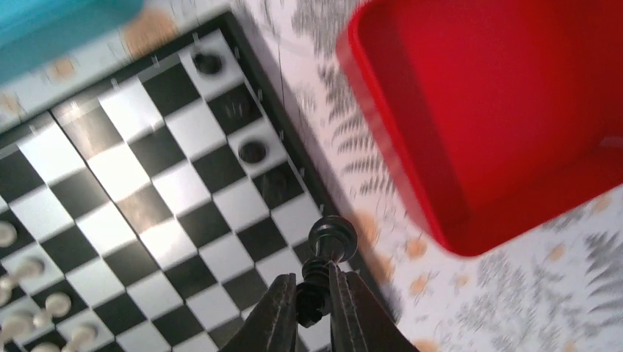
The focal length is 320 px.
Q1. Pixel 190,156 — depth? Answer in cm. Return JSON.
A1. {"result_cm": 22.7}

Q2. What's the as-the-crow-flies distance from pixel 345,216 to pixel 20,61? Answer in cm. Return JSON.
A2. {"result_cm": 26.2}

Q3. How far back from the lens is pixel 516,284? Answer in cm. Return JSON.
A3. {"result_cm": 29.4}

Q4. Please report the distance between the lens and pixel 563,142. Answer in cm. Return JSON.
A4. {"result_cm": 26.4}

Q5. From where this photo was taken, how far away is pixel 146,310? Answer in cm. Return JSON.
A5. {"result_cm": 24.9}

